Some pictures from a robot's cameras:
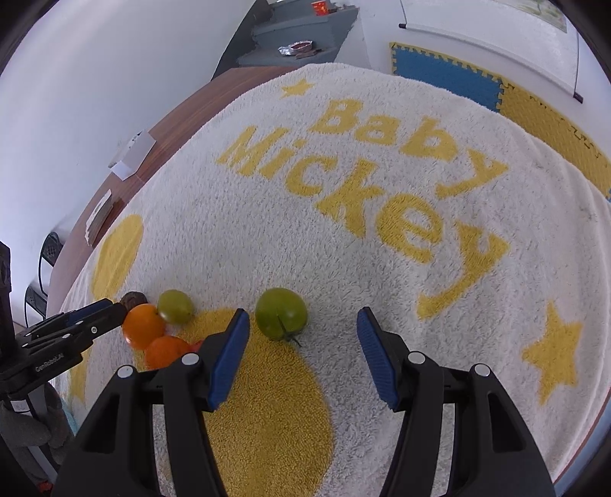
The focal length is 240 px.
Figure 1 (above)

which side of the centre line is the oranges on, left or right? Left
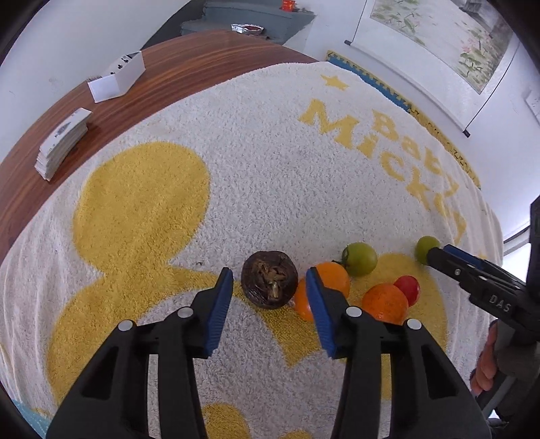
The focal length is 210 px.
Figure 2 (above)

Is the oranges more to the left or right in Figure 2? Right
